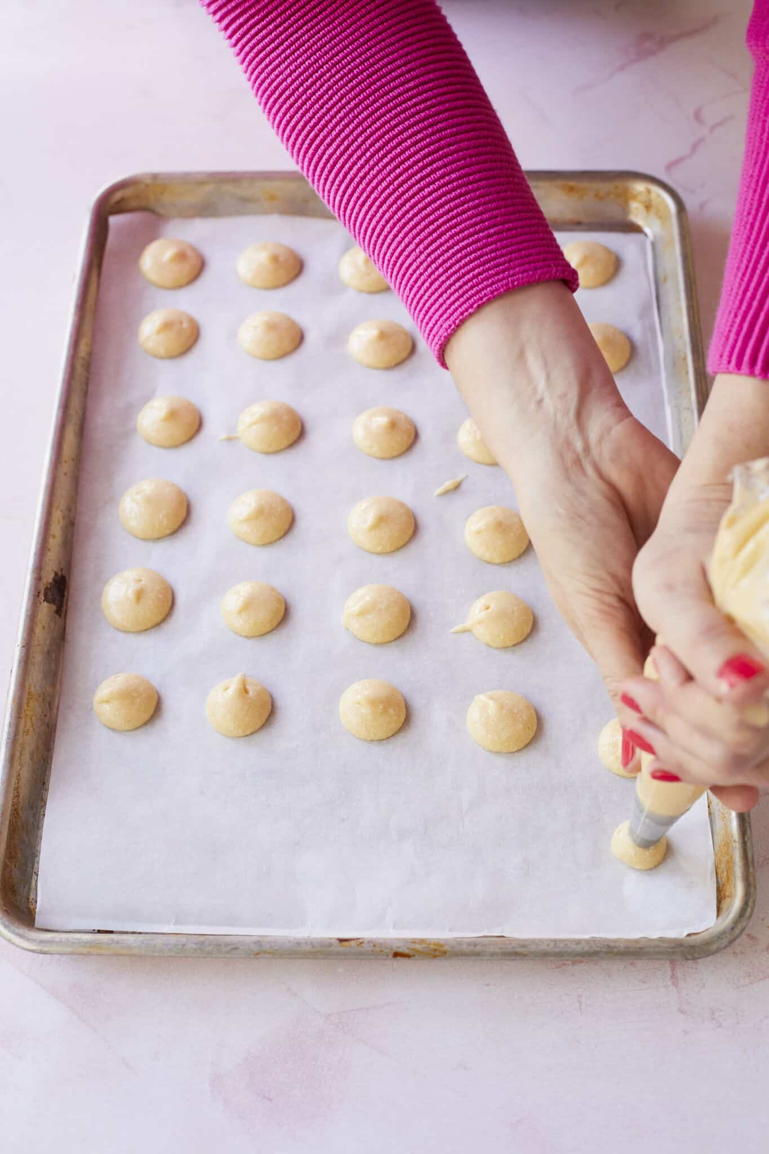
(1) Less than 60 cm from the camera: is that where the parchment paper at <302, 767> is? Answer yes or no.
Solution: no
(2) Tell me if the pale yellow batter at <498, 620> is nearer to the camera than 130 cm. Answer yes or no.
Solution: yes
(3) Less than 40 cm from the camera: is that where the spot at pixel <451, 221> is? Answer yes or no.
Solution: no
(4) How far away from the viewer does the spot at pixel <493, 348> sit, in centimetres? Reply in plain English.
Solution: Maybe 65.7 cm.
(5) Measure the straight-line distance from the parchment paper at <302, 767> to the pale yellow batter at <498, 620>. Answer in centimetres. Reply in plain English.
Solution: Best guess: 11.7 cm.
